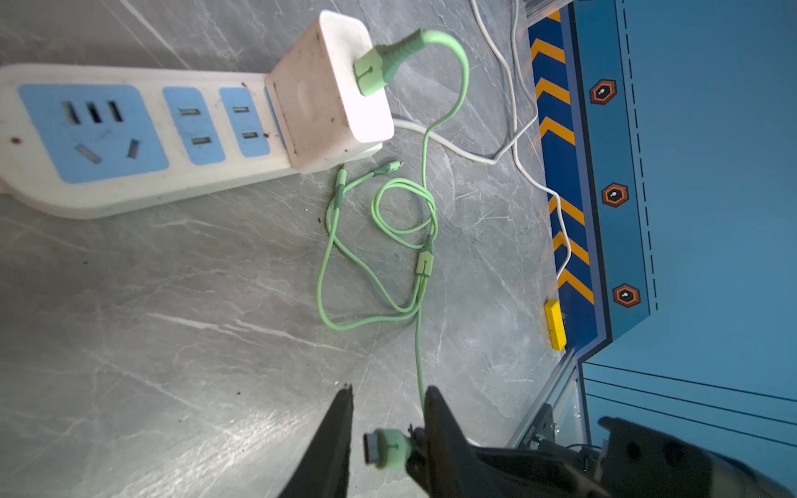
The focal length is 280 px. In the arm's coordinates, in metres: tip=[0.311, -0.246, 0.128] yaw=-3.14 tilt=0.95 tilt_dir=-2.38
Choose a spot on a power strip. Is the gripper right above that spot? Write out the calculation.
Power strip: pixel (117, 139)
Where the gripper would land: (261, 348)
Error right in the picture: about -0.074 m
Error up in the picture: about 0.092 m
Picture right, in the arm's axes = (cos(yaw), sin(yaw)) = (cos(-3.14), sin(-3.14)) = (-1.000, -0.002)
Picture up, in the arm's axes = (-sin(yaw), cos(yaw)) = (0.002, -1.000)
Move = error right * picture right + error up * picture up = -0.074 * (-1.000, -0.002) + 0.092 * (0.002, -1.000) = (0.074, -0.092) m
Target = tip + move = (0.311, -0.246) + (0.074, -0.092) = (0.385, -0.338) m
Length of the move = sqrt(0.074^2 + (-0.092)^2) = 0.118 m
Lined up (within 0.02 m)? 0.118 >= 0.02, so no
